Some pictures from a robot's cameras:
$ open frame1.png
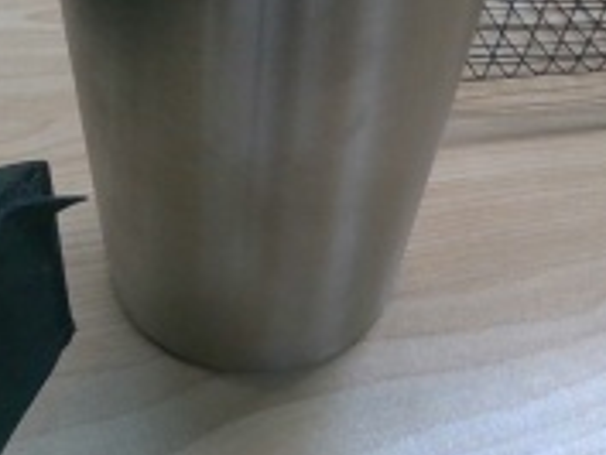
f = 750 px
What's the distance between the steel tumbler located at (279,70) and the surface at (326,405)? 10.6 cm
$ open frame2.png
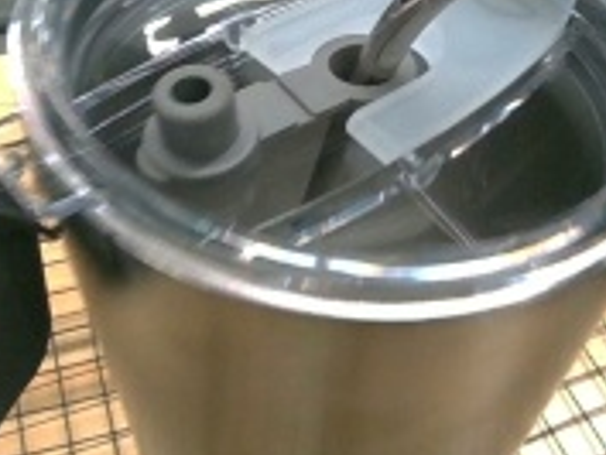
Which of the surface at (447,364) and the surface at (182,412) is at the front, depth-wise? the surface at (447,364)
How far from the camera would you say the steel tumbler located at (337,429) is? 9.2 cm
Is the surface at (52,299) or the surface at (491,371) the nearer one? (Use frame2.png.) the surface at (491,371)
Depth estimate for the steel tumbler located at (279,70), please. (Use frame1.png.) 12.9 cm
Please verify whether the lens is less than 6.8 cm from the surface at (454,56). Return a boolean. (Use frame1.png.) false
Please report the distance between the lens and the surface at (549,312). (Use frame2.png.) 8.0 cm
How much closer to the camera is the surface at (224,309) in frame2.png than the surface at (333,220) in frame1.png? 9.3 cm
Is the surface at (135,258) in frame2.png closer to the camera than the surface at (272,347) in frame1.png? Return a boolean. true
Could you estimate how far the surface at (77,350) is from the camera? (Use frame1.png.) 20.8 cm
